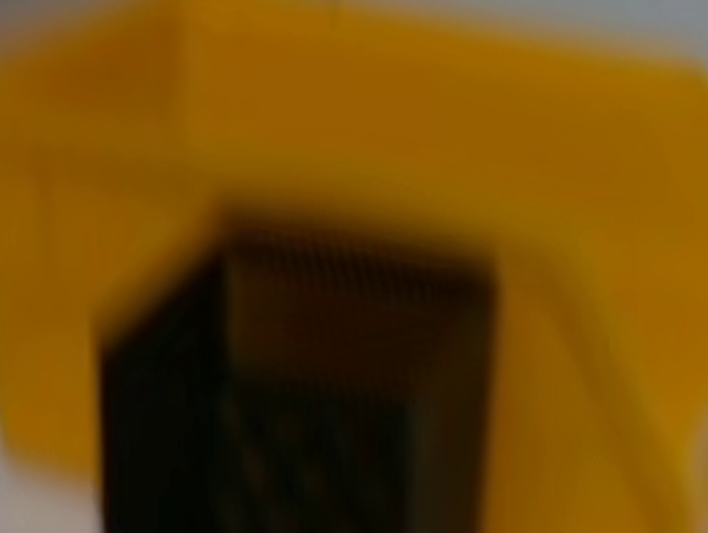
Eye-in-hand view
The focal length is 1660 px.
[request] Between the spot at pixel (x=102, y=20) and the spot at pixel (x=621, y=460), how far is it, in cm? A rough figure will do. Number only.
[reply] 21
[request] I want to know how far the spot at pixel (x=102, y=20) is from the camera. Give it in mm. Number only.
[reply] 506
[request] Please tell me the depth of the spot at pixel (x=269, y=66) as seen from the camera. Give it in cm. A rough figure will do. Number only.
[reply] 55
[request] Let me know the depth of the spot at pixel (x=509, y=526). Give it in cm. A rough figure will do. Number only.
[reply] 43
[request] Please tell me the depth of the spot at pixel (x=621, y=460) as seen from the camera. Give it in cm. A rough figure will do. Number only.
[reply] 41
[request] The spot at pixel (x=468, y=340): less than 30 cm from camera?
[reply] no
